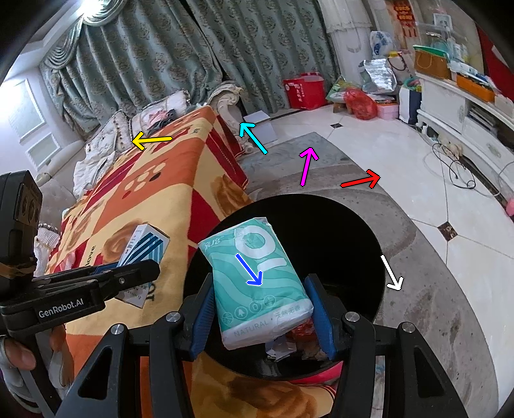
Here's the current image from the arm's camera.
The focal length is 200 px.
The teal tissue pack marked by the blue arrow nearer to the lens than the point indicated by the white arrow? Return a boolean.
true

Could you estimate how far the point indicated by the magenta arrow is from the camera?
117.9 centimeters

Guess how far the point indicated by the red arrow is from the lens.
85.0 centimeters

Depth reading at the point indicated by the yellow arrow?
145.7 centimeters

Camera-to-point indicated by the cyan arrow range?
127.7 centimeters

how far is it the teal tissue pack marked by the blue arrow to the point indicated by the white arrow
64.7 centimeters

